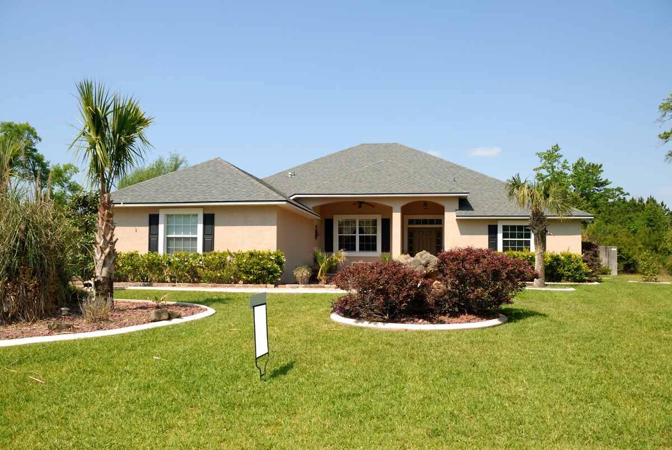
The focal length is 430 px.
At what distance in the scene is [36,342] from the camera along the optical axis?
6762 millimetres

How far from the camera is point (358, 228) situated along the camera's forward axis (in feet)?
70.1

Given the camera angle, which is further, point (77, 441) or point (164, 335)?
point (164, 335)

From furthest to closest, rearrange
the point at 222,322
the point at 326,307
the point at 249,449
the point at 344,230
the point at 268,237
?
the point at 344,230 > the point at 268,237 > the point at 326,307 > the point at 222,322 > the point at 249,449

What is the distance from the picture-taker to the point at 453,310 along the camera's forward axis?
9188mm

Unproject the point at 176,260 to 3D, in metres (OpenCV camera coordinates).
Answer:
(-5.98, 1.35, 16.12)

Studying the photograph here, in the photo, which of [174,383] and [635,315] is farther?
[635,315]

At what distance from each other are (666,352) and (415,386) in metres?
4.52

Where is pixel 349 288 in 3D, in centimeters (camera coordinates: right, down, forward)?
(28, 133, 901)

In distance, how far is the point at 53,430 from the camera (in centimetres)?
386

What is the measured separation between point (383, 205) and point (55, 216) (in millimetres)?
15105

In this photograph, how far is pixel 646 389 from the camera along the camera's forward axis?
4.96 metres

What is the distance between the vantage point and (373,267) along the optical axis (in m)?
9.02

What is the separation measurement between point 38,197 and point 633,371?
10402 millimetres

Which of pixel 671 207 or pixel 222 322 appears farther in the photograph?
pixel 671 207

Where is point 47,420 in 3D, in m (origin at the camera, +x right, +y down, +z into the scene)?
(-2.73, 1.84, 4.06)

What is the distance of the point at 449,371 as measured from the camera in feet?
18.2

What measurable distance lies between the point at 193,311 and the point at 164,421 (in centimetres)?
586

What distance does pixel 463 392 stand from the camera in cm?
481

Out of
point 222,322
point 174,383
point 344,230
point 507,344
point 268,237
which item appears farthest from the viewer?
point 344,230

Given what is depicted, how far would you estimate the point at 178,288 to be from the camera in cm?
1487

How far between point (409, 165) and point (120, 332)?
17957mm

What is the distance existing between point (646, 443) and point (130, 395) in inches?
195
